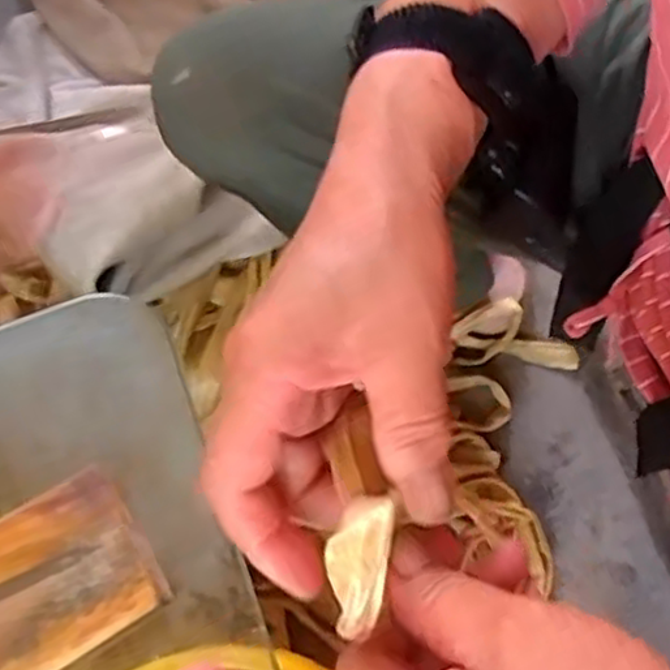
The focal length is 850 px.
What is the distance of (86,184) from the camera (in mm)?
672

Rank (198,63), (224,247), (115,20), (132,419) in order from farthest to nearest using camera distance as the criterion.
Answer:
(115,20), (224,247), (198,63), (132,419)

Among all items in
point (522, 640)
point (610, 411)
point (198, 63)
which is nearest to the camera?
point (522, 640)

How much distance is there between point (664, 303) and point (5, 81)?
848 millimetres

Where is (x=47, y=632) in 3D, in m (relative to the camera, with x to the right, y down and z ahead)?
(-0.101, 0.105, 0.342)

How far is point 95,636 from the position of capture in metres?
0.34

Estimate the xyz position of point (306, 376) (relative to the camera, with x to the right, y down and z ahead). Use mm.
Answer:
(-7, 11, 258)

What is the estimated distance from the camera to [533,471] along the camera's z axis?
789mm

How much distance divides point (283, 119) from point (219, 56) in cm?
4.5

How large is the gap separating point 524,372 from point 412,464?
0.58 meters

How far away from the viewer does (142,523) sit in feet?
1.19

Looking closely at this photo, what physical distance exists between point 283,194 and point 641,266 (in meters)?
0.19

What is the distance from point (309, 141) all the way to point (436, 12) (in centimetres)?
15.3

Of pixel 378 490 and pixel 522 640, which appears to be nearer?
pixel 522 640

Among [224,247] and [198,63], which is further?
[224,247]

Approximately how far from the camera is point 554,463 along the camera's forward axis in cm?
79.1

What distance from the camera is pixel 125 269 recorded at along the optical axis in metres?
0.67

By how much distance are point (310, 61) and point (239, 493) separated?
0.790 feet

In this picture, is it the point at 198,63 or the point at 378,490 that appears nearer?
the point at 378,490

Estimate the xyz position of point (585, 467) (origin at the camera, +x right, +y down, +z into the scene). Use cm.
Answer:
(23.6, 12.4, 79.2)

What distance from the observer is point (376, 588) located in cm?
24.6

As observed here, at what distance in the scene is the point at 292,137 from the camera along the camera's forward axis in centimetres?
43.0

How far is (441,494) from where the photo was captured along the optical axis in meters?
0.26
